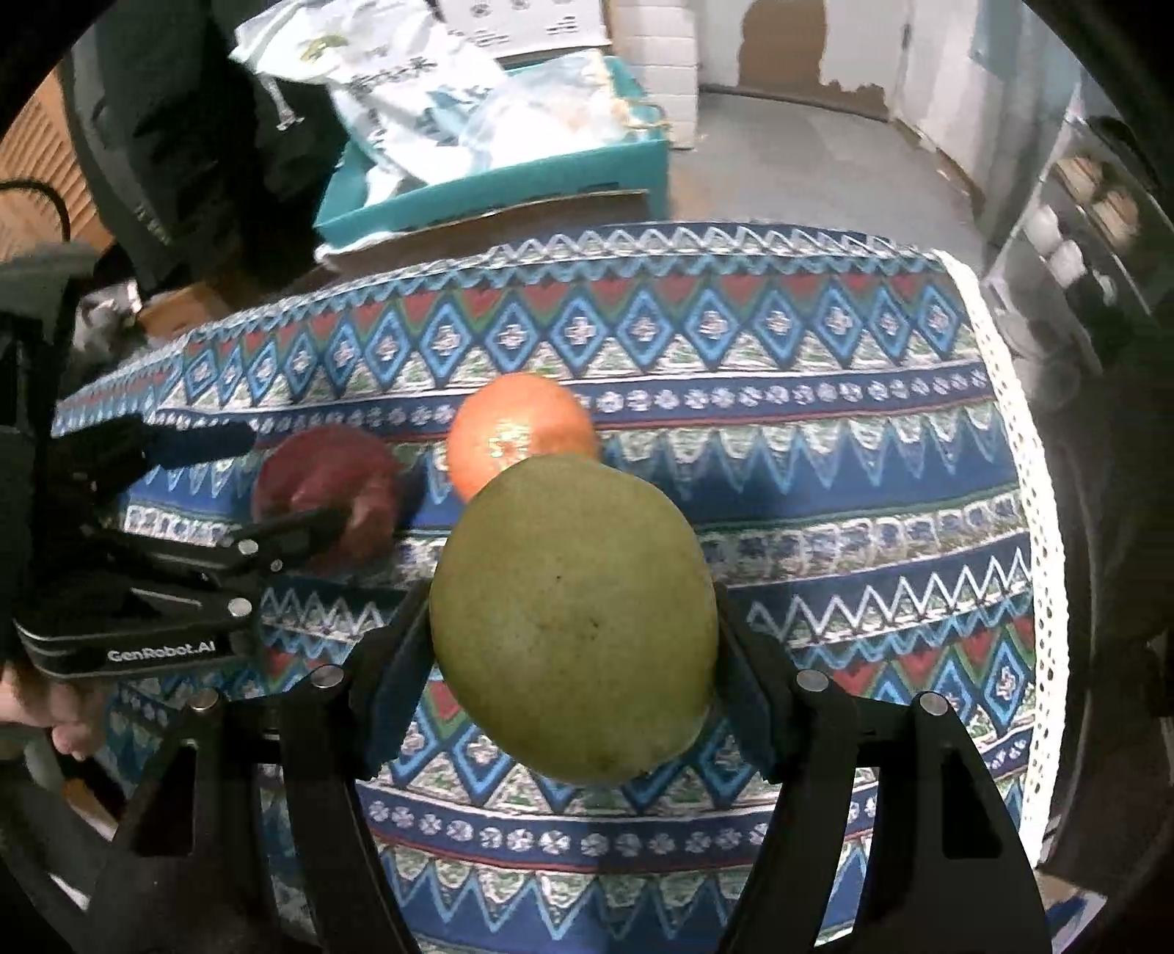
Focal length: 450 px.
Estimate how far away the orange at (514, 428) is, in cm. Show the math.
True size ~ 5.5 cm
Edge pixels: (447, 450), (581, 407)
Size in pixels = sqrt((581 - 447)**2 + (450 - 407)**2) = 141 px
Distance = focal length * true size / size in pixels = 450 * 5.5 / 141 = 17.6 cm
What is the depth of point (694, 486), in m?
0.201
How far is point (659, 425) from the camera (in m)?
0.213
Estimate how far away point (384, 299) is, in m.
0.238
